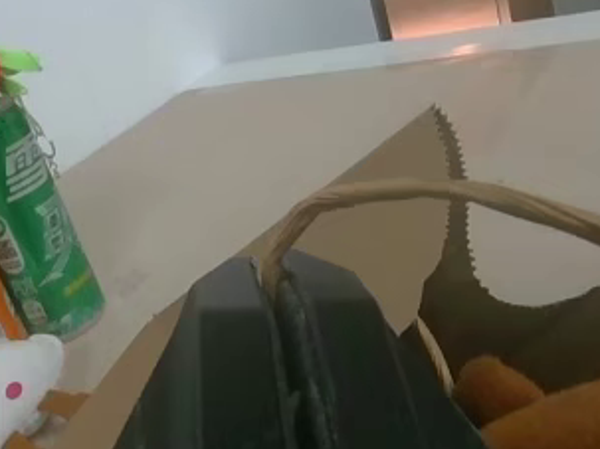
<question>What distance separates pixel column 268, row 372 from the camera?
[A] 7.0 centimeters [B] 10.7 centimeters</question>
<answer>A</answer>
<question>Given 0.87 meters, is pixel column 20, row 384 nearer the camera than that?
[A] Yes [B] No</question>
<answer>A</answer>
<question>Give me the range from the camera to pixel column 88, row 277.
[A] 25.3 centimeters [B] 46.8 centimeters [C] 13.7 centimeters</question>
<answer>B</answer>
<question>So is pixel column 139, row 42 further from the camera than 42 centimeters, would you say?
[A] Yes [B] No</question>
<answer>A</answer>
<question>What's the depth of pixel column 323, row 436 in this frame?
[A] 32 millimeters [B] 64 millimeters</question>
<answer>B</answer>
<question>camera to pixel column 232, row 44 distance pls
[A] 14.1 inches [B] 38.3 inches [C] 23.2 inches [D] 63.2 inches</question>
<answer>B</answer>
